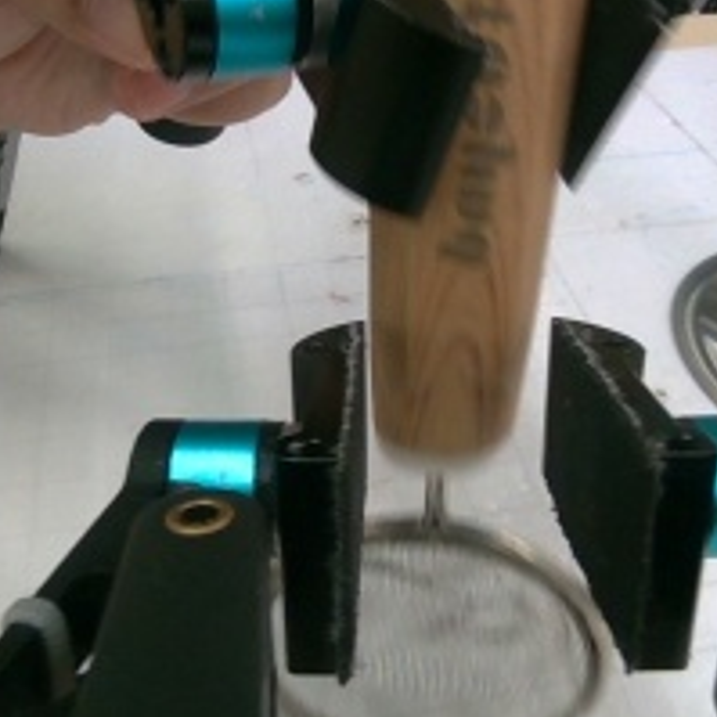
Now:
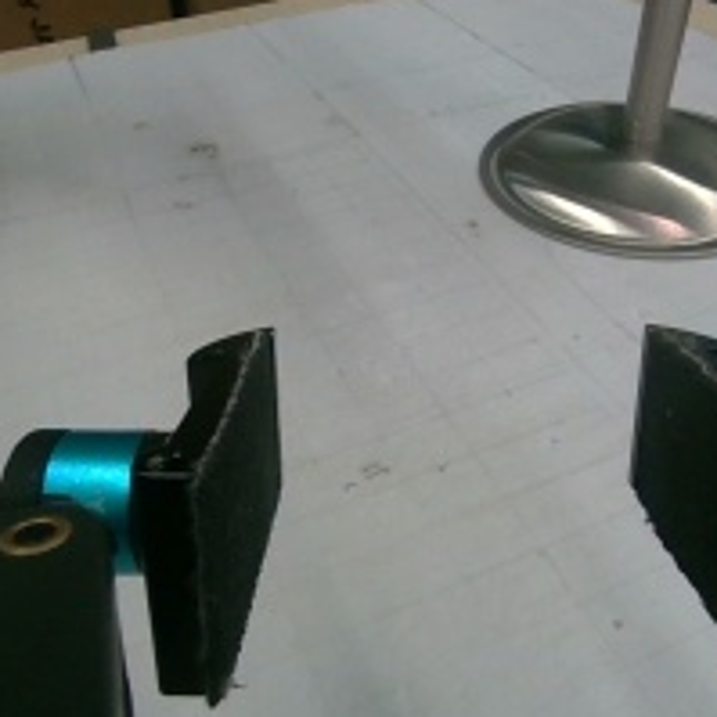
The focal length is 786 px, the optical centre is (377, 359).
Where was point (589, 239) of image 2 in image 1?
out of view
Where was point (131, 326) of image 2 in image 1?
hidden
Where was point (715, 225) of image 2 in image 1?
out of view
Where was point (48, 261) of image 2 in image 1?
[189, 345]
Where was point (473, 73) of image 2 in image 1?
[670, 175]
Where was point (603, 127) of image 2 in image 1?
out of view
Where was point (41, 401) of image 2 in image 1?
hidden
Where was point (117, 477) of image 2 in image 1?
on the gripper
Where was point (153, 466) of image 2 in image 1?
on the gripper
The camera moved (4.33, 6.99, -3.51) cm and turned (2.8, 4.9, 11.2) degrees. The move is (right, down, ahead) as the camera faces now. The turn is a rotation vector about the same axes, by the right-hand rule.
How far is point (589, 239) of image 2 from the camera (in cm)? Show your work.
In image 1: out of view, so can't triangulate
Estimated depth ≈ 33.2 cm
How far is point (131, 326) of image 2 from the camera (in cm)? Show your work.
In image 1: hidden, so can't triangulate
Estimated depth ≈ 30.5 cm
